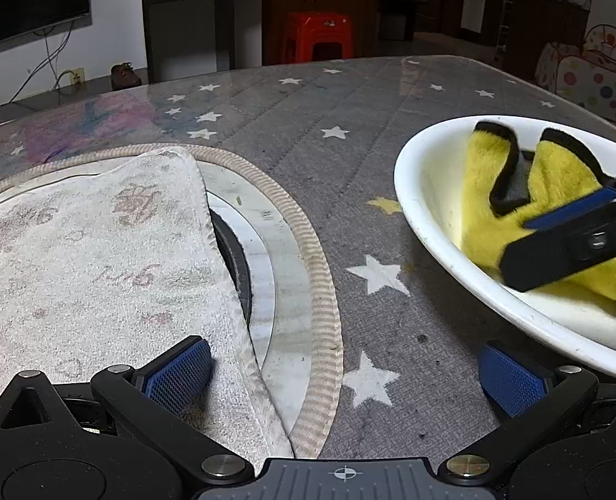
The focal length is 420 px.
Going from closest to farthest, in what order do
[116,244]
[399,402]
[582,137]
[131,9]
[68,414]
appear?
[68,414], [399,402], [116,244], [582,137], [131,9]

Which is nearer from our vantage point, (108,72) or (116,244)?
(116,244)

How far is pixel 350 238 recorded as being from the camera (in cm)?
21.2

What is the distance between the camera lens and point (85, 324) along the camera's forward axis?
0.549 ft

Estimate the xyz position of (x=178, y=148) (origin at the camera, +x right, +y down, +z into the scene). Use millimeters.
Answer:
(-94, -72, 286)

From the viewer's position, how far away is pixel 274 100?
1.246 feet

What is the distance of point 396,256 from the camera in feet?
0.658

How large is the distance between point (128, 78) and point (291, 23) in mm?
863

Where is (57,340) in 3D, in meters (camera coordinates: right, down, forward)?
(-0.113, 0.040, 0.159)

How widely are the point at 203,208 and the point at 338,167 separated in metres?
0.094

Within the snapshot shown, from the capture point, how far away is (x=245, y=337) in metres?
0.164

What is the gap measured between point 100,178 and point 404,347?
233 mm

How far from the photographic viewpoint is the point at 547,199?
0.520 ft

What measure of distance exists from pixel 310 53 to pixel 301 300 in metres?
2.011

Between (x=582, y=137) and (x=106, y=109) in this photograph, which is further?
(x=106, y=109)

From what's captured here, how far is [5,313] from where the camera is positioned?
168mm

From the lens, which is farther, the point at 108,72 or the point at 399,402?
the point at 108,72

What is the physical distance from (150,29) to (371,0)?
1338 mm

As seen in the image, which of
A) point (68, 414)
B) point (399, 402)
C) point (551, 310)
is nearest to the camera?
point (68, 414)

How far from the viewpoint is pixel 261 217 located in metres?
0.232

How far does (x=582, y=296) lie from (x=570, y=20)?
377.8 centimetres

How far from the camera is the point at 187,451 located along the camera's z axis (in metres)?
0.065

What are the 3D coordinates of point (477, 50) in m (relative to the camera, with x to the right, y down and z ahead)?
(1.689, -2.051, 3.652)
